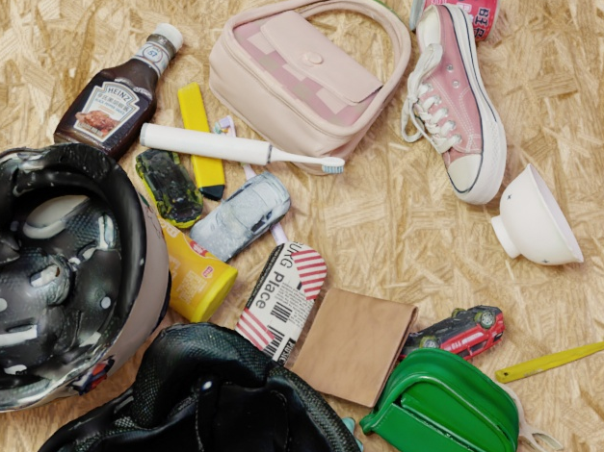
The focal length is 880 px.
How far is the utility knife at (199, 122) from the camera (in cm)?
98.7
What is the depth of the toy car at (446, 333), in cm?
90.2
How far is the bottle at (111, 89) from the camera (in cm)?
98.5
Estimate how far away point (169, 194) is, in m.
0.93
